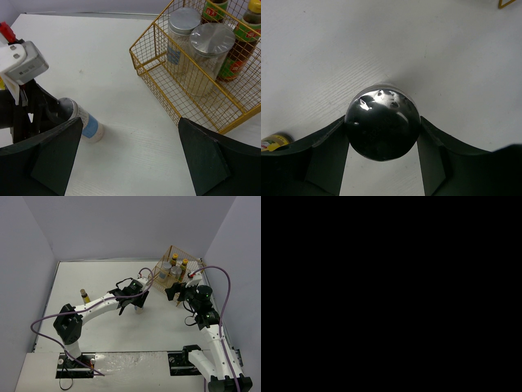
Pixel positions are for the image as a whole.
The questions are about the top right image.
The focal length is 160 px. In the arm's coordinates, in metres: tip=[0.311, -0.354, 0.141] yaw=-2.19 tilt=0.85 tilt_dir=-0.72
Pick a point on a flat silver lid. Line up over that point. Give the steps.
Flat silver lid: at (382, 124)
Spot straight below the gripper: (383, 118)
Gap right in the image: about -0.004 m
Gap up in the image: about 0.001 m
Image right, in the arm's axes = (cos(yaw), sin(yaw)) = (cos(-2.19), sin(-2.19)) = (-0.580, -0.814)
Image up, in the arm's axes = (-sin(yaw), cos(yaw)) = (0.814, -0.580)
Move = gap right * image right + gap up * image up = -0.004 * (-0.580, -0.814) + 0.001 * (0.814, -0.580) = (0.003, 0.003) m
Goal = tip + move = (0.311, -0.354) + (0.003, 0.003) = (0.314, -0.351) m
Distance to move = sqrt(0.003^2 + 0.003^2) = 0.004 m
Lined up before the move (within 0.02 m)? 0.004 < 0.02, so yes
